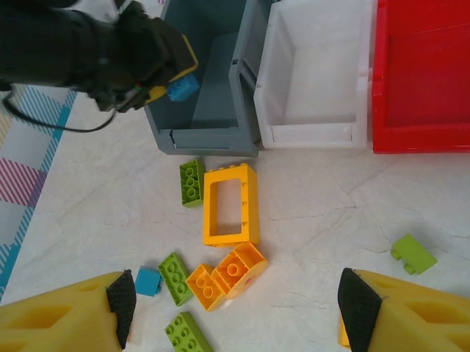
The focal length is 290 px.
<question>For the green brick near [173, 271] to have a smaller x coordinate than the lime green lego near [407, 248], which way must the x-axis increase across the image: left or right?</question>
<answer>Right</answer>
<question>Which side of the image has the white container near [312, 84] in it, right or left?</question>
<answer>Right</answer>
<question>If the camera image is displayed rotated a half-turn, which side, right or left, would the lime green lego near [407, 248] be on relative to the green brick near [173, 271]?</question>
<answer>Left</answer>
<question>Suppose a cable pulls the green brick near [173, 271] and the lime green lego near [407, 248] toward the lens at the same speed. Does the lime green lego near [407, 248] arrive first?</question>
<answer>Yes</answer>
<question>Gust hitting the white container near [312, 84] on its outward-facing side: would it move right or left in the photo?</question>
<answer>Left</answer>
